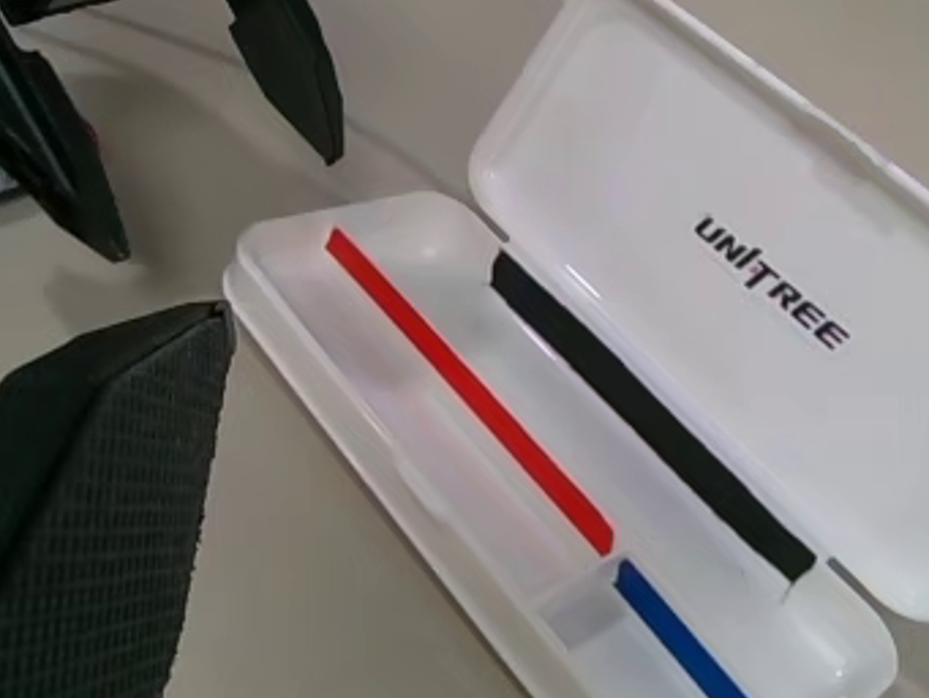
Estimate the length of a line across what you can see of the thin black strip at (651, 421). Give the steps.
Actual span ≈ 13.2 cm
Opposite edges: (494, 264), (804, 574)
Span in the image = √((804 − 494)² + (574 − 264)²) = 438 px
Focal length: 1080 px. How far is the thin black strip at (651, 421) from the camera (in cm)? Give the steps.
Depth = focal length × actual span ÷ span in the image = 1080 × 13.2 ÷ 438 = 32.5 cm
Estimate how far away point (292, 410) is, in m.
0.287
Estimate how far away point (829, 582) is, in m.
0.285
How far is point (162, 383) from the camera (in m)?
0.084
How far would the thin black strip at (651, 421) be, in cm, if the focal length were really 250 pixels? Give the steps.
Depth = focal length × actual span ÷ span in the image = 250 × 13.2 ÷ 438 = 7.5 cm
